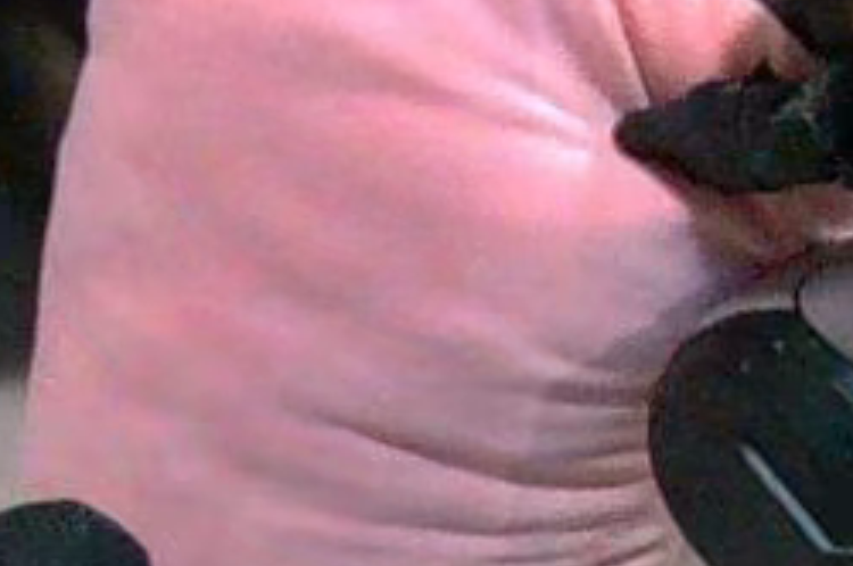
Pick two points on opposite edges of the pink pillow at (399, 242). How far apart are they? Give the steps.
True size ≈ 21.9 cm
Edge pixels: (55, 204), (740, 280)
Size in pixels = sqrt((740 - 55)^2 + (280 - 204)^2) = 689 px
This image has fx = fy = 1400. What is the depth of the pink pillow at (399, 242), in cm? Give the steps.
Depth = focal length * true size / size in pixels = 1400 * 21.9 / 689 = 44.5 cm
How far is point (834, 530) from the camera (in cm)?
37.6
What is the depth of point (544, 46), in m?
0.380
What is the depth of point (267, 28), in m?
0.393
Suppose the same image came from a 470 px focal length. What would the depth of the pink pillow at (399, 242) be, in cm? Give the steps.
Depth = focal length * true size / size in pixels = 470 * 21.9 / 689 = 14.9 cm
